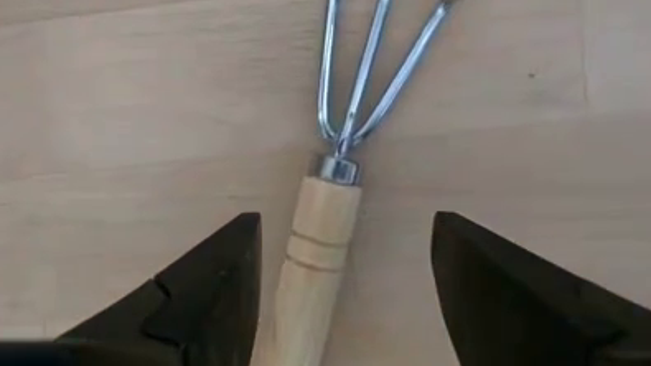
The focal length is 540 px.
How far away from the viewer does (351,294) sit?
17.4 centimetres

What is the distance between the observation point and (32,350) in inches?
1.38

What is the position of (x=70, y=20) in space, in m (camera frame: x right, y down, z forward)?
(-0.082, -0.052, 0.162)

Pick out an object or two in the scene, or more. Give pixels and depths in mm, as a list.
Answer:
- wooden handle (330, 198): 158 mm

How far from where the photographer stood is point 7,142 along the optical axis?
170mm

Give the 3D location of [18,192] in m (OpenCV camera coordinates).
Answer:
(-0.103, 0.003, 0.173)

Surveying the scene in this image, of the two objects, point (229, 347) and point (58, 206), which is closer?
point (229, 347)

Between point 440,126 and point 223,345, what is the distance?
0.358ft

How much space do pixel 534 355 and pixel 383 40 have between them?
109 mm

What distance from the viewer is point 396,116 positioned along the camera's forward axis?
164 mm

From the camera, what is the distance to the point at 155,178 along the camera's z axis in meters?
0.17

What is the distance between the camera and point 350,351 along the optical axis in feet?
0.58

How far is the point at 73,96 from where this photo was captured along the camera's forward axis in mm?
167

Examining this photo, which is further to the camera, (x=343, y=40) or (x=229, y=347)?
(x=343, y=40)

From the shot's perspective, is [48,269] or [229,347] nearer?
[229,347]

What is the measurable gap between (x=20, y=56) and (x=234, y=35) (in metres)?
0.07

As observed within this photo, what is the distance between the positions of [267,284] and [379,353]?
4.2 centimetres

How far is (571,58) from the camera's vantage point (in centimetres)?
16.0
